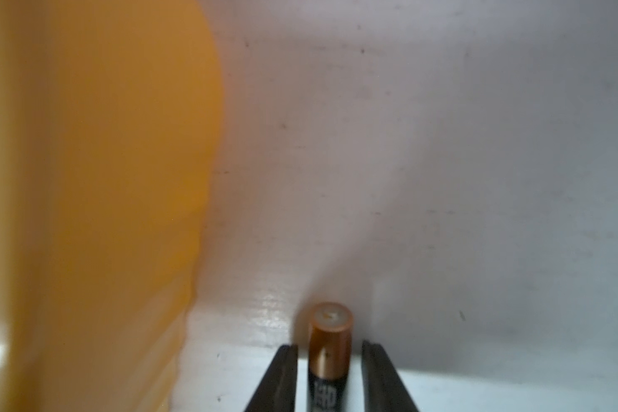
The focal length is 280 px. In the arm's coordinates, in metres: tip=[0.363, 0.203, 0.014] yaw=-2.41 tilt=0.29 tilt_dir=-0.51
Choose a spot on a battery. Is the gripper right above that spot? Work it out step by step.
Battery: at (328, 367)
Going straight down, the gripper lands at: (326, 359)
Offset right in the picture ≈ 0.002 m
Offset up in the picture ≈ 0.005 m, ignoring height (the point only appears below the landing spot because of the viewpoint)
Picture right, in the arm's axes = (cos(yaw), sin(yaw)) = (cos(-2.41), sin(-2.41)) = (-0.744, -0.668)
Picture up, in the arm's axes = (-sin(yaw), cos(yaw)) = (0.668, -0.744)
Move = offset right · picture right + offset up · picture up = 0.002 · (-0.744, -0.668) + 0.005 · (0.668, -0.744) = (0.002, -0.005) m
New position = tip + move = (0.363, 0.203) + (0.002, -0.005) = (0.365, 0.198) m
Length of the move = √(0.002² + (-0.005)²) = 0.005 m
Lined up (within 0.02 m)? 0.005 < 0.02, so yes
